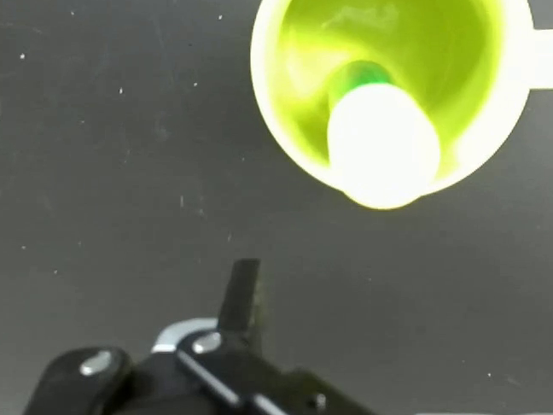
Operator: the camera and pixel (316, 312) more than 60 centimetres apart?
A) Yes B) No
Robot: B)
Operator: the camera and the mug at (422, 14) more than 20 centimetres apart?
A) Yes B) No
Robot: A)
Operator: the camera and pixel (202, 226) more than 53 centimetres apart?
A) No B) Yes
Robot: A)
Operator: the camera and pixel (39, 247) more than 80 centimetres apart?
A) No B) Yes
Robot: A)
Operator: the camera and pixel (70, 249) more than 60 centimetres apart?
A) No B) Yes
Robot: A)
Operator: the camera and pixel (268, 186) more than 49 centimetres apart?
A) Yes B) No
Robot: B)
